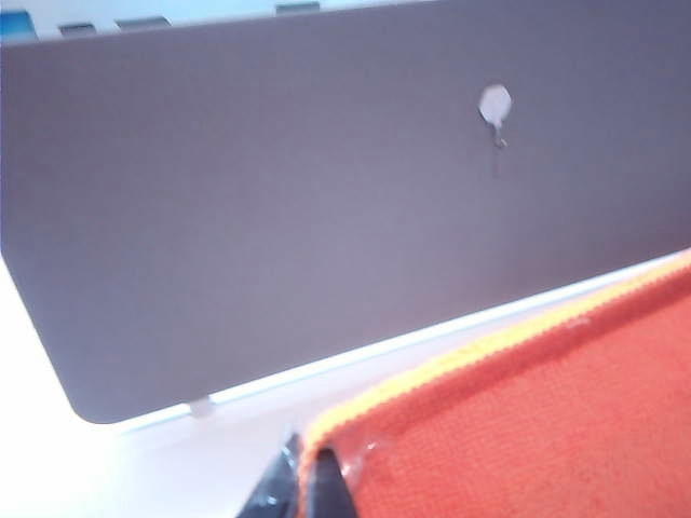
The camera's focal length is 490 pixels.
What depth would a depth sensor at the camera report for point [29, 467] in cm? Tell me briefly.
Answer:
Approximately 43.7 cm.
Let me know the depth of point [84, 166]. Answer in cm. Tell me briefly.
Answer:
That's 35.0 cm.
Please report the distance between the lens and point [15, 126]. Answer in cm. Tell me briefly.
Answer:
Its depth is about 32.5 cm.
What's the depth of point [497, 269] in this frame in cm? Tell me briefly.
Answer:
The camera is 52.7 cm from point [497, 269].
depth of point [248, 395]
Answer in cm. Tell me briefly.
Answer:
I'd estimate 49.6 cm.
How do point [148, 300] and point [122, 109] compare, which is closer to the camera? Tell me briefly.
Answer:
Closer: point [122, 109]
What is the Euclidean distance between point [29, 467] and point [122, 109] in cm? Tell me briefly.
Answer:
Looks like 33.2 cm.
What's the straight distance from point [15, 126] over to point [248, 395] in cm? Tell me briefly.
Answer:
Estimated: 30.6 cm.
